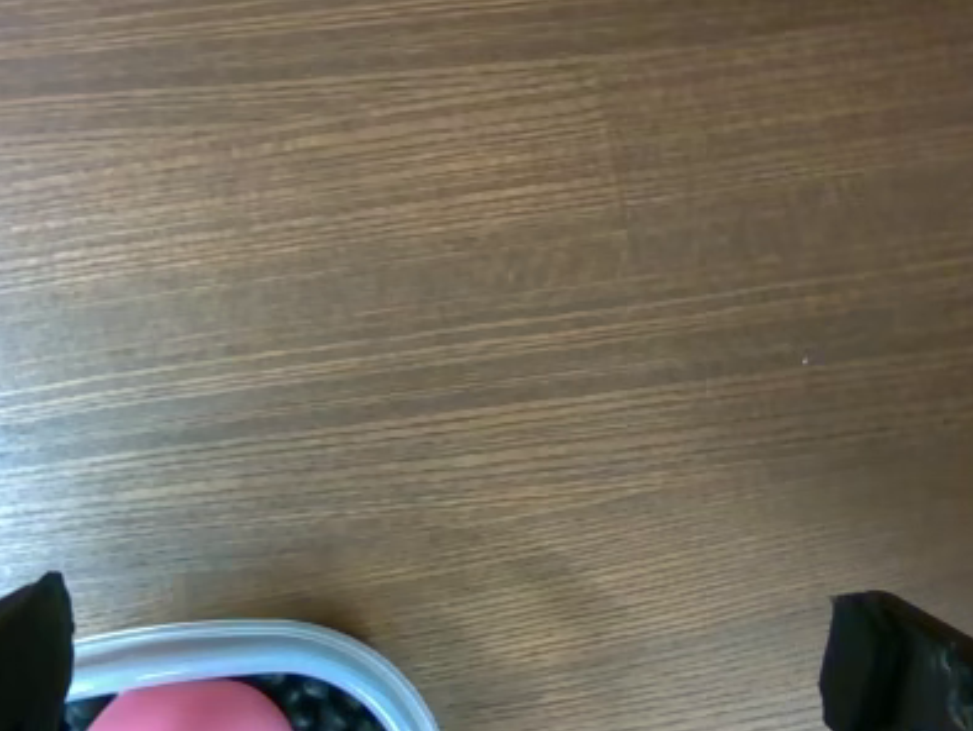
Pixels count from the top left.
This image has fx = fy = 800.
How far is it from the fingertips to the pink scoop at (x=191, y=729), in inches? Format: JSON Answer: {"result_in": 5.6}
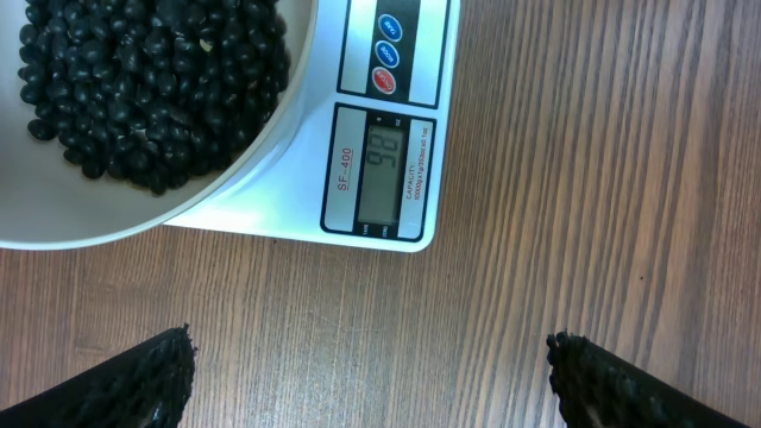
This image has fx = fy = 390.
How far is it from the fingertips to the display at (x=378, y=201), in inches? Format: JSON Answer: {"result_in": 4.6}
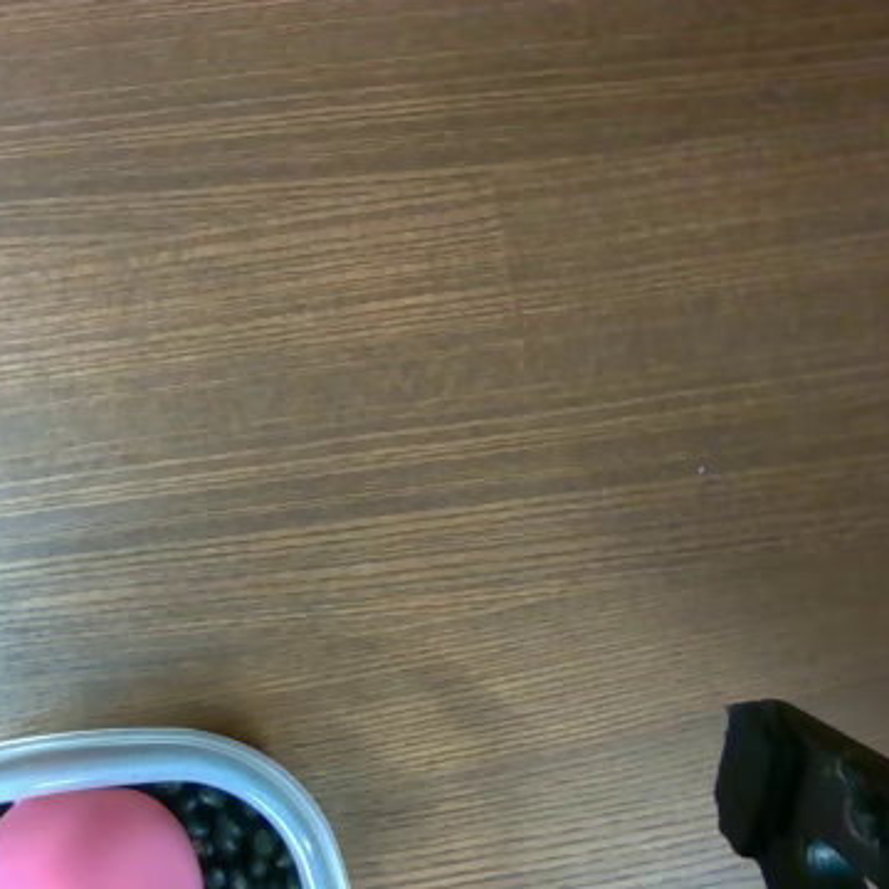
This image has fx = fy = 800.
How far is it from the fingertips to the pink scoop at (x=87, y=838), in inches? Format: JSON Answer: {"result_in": 5.6}
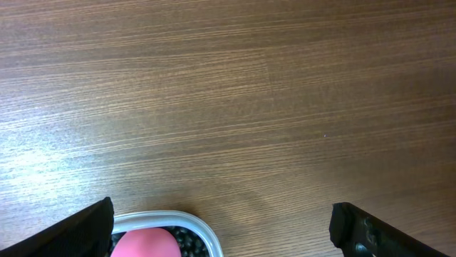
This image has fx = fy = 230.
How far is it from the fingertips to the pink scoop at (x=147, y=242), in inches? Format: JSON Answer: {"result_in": 5.6}
